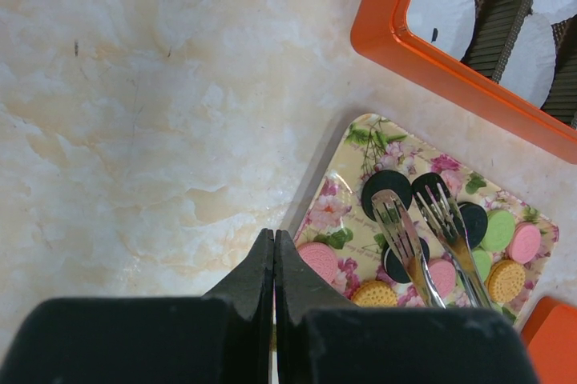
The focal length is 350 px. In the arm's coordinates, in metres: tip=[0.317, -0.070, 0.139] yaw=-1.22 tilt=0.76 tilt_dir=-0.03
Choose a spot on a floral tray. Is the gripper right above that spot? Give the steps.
Floral tray: pixel (378, 147)
Where the gripper would land: (221, 190)
Gap right in the image ≈ 0.135 m
Gap up in the image ≈ 0.031 m
Image right, in the arm's axes = (cos(yaw), sin(yaw)) = (cos(-1.22), sin(-1.22)) = (0.344, -0.939)
Image up, in the arm's axes = (-sin(yaw), cos(yaw)) = (0.939, 0.344)
Move = gap right × image right + gap up × image up = 0.135 × (0.344, -0.939) + 0.031 × (0.939, 0.344) = (0.076, -0.116) m
New position = tip + move = (0.317, -0.070) + (0.076, -0.116) = (0.393, -0.186) m
Length of the move = √(0.076² + (-0.116)²) = 0.139 m
Lined up (within 0.02 m)? 0.139 ≥ 0.02, so no
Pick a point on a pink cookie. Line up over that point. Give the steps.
Pink cookie: pixel (317, 254)
Where the gripper would land: (221, 190)
Gap right in the image ≈ 0.078 m
Gap up in the image ≈ -0.057 m
Image right, in the arm's axes = (cos(yaw), sin(yaw)) = (cos(-1.22), sin(-1.22)) = (0.344, -0.939)
Image up, in the arm's axes = (-sin(yaw), cos(yaw)) = (0.939, 0.344)
Move = gap right × image right + gap up × image up = 0.078 × (0.344, -0.939) + (-0.057) × (0.939, 0.344) = (-0.027, -0.093) m
New position = tip + move = (0.317, -0.070) + (-0.027, -0.093) = (0.290, -0.163) m
Length of the move = √((-0.027)² + (-0.093)²) = 0.097 m
Lined up already (within 0.02 m)? 0.097 ≥ 0.02, so no
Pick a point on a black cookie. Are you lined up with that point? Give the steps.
Black cookie: pixel (388, 179)
Where the gripper would land: (221, 190)
Gap right in the image ≈ 0.138 m
Gap up in the image ≈ 0.005 m
Image right, in the arm's axes = (cos(yaw), sin(yaw)) = (cos(-1.22), sin(-1.22)) = (0.344, -0.939)
Image up, in the arm's axes = (-sin(yaw), cos(yaw)) = (0.939, 0.344)
Move = gap right × image right + gap up × image up = 0.138 × (0.344, -0.939) + 0.005 × (0.939, 0.344) = (0.052, -0.128) m
New position = tip + move = (0.317, -0.070) + (0.052, -0.128) = (0.369, -0.198) m
Length of the move = √(0.052² + (-0.128)²) = 0.138 m
Lined up (within 0.02 m)? 0.138 ≥ 0.02, so no
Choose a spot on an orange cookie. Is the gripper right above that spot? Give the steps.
Orange cookie: pixel (374, 295)
Where the gripper would land: (221, 190)
Gap right in the image ≈ 0.133 m
Gap up in the image ≈ -0.101 m
Image right, in the arm's axes = (cos(yaw), sin(yaw)) = (cos(-1.22), sin(-1.22)) = (0.344, -0.939)
Image up, in the arm's axes = (-sin(yaw), cos(yaw)) = (0.939, 0.344)
Move = gap right × image right + gap up × image up = 0.133 × (0.344, -0.939) + (-0.101) × (0.939, 0.344) = (-0.049, -0.160) m
New position = tip + move = (0.317, -0.070) + (-0.049, -0.160) = (0.268, -0.230) m
Length of the move = √((-0.049)² + (-0.160)²) = 0.167 m
Lined up (within 0.02 m)? 0.167 ≥ 0.02, so no
